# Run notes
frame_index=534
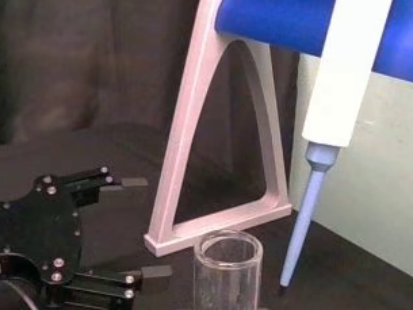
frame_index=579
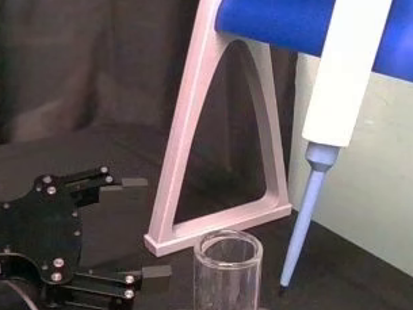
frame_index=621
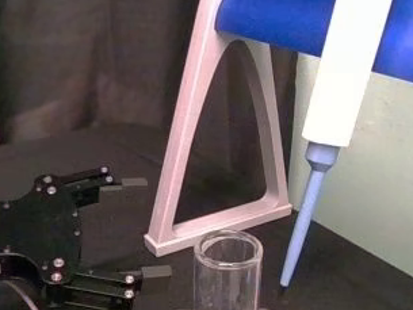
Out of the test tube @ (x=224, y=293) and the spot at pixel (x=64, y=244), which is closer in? test tube @ (x=224, y=293)
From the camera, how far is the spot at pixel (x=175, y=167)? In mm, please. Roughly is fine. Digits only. 482
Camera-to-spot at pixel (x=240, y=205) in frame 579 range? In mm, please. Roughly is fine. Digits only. 602
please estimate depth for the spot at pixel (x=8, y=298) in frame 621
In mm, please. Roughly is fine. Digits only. 431
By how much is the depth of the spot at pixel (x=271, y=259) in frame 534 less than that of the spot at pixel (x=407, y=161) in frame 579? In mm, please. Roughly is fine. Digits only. 295
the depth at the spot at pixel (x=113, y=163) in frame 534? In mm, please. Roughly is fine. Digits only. 684
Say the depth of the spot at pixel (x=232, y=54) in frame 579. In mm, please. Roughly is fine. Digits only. 828
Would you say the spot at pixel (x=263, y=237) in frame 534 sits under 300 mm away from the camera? Nope.
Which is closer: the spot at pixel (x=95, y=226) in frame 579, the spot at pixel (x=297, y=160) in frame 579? spot at pixel (x=95, y=226) in frame 579
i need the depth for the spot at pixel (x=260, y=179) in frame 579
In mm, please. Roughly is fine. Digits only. 898
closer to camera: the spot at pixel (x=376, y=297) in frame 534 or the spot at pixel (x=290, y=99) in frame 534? spot at pixel (x=376, y=297) in frame 534
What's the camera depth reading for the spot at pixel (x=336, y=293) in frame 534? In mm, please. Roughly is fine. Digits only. 465
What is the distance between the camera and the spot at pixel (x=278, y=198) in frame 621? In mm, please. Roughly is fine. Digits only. 576
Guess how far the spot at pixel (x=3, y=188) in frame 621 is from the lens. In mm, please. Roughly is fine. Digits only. 613
